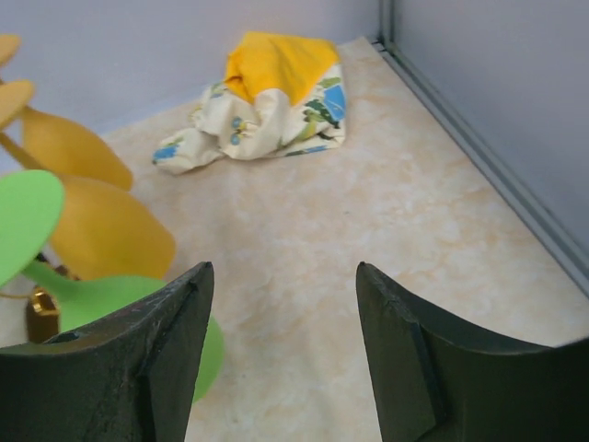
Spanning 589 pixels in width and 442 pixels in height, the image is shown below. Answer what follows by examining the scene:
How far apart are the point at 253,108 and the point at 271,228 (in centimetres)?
17.7

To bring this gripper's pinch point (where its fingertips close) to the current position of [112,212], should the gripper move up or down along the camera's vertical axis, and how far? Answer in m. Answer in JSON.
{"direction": "up", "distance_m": 0.030}

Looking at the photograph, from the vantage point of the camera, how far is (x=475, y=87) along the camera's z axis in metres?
0.489

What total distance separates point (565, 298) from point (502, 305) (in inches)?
2.25

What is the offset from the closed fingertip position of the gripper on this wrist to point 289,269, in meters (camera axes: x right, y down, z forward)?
(-0.002, 0.032, 0.269)

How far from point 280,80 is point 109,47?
30.2cm

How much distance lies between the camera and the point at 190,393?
4.64 inches

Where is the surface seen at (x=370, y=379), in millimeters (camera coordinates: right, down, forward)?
(71, 146, 337)

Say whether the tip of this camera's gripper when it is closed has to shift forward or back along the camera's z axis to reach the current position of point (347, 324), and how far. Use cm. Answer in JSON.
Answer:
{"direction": "forward", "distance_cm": 22.1}

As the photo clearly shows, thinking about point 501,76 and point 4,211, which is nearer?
point 4,211

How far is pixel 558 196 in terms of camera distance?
412 millimetres

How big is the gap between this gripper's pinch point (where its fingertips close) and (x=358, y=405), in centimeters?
23.9

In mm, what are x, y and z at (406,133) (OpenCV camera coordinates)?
(154, -126, 497)

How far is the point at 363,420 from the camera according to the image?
321 mm

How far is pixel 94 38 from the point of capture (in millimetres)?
550

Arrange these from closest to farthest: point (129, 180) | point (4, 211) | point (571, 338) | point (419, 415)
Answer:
point (419, 415), point (4, 211), point (571, 338), point (129, 180)

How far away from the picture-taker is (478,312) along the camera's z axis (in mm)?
351

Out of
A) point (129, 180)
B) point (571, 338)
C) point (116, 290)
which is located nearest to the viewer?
point (116, 290)

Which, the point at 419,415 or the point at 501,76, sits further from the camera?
the point at 501,76

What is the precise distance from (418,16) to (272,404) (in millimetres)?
584

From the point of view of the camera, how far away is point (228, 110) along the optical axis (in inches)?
19.67

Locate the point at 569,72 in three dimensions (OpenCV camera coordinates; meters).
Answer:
(0.267, -0.147, 0.346)

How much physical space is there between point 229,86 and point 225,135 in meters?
0.069

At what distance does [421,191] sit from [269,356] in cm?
26.2

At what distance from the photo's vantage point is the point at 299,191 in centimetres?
47.8

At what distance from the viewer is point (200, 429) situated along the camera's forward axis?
0.343m

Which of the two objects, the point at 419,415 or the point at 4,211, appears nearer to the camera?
the point at 419,415
